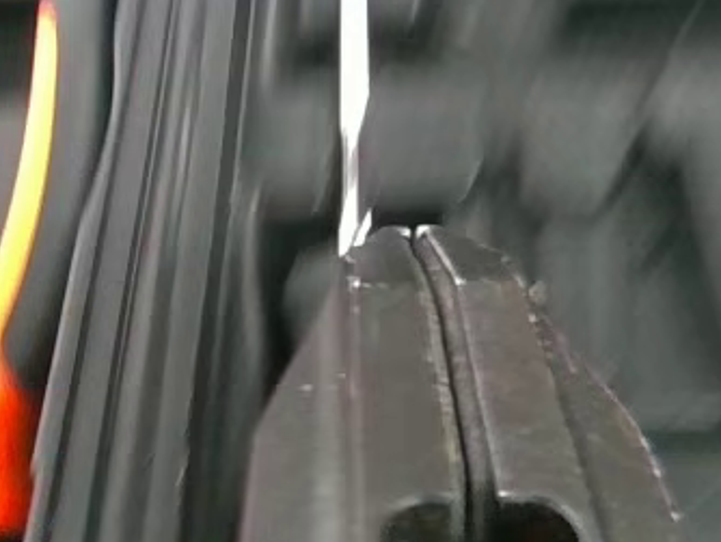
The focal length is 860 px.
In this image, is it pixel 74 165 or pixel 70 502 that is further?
pixel 74 165

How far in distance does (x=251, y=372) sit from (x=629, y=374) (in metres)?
0.050

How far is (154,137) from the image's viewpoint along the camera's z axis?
0.130 meters

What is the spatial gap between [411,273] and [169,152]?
6.1 cm

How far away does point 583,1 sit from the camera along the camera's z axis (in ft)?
0.450

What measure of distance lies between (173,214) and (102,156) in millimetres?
16

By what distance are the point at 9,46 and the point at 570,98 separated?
103mm

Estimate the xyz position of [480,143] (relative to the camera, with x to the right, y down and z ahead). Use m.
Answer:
(0.018, -0.019, 0.125)

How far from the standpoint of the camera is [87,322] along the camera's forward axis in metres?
0.117

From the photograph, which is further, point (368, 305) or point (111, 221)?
point (111, 221)

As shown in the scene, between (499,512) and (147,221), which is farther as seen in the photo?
(147,221)

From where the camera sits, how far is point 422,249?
0.091 m

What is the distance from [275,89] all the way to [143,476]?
6.4 cm

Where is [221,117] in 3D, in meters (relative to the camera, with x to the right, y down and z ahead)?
(-0.021, -0.024, 0.130)

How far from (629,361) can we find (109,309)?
0.071 meters

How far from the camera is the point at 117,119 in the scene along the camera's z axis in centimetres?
13.0

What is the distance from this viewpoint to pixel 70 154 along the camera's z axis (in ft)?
0.430

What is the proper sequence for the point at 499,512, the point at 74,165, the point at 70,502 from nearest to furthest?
the point at 499,512 < the point at 70,502 < the point at 74,165

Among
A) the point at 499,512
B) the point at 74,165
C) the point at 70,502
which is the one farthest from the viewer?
the point at 74,165

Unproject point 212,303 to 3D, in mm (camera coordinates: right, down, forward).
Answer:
(-21, 4, 119)

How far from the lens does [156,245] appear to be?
0.121 m

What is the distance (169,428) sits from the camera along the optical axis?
0.358ft

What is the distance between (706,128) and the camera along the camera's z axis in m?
0.121
